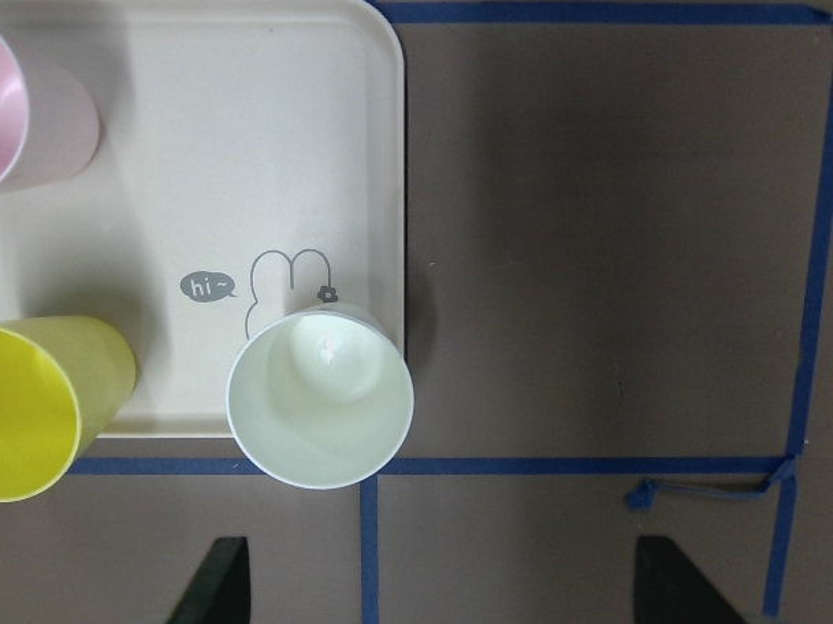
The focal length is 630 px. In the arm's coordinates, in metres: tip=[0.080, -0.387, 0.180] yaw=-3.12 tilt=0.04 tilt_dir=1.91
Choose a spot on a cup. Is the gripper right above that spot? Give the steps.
Cup: pixel (44, 381)
Where the gripper would land: (419, 374)
Gap right in the picture ≈ -0.191 m
Gap up in the picture ≈ 0.007 m
Picture right, in the arm's axes = (cos(yaw), sin(yaw)) = (cos(-3.12), sin(-3.12)) = (-1.000, -0.022)
Picture up, in the arm's axes = (-sin(yaw), cos(yaw)) = (0.022, -1.000)
Move = gap right × picture right + gap up × picture up = -0.191 × (-1.000, -0.022) + 0.007 × (0.022, -1.000) = (0.191, -0.003) m
Target = tip + move = (0.080, -0.387) + (0.191, -0.003) = (0.271, -0.390) m
Length of the move = √(0.191² + (-0.003)²) = 0.191 m
Lined up (within 0.02 m)? 0.191 ≥ 0.02, so no
